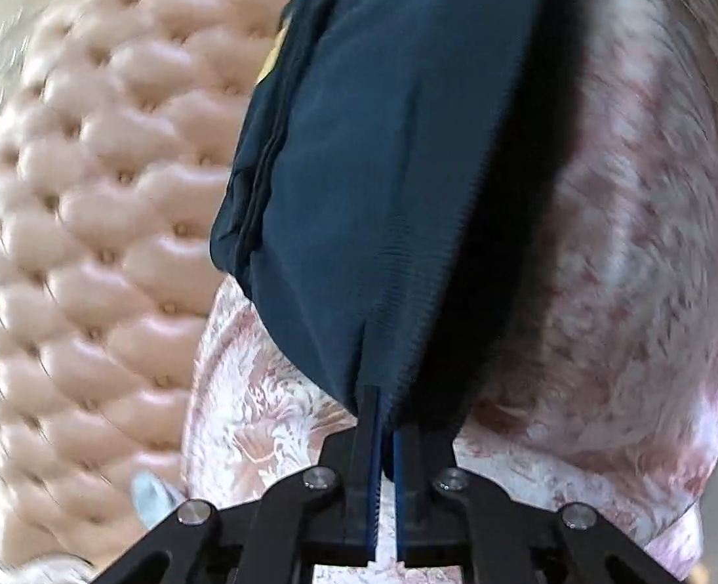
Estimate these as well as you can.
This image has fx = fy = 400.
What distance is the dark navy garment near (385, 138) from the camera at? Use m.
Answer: 0.159 meters
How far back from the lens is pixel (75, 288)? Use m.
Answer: 0.554 meters
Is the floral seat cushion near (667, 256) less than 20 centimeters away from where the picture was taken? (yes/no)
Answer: Yes
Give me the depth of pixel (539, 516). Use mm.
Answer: 64 millimeters
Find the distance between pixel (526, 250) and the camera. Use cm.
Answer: 11.5 centimeters
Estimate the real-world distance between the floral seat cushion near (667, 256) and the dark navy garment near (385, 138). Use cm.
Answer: 11.6 centimeters
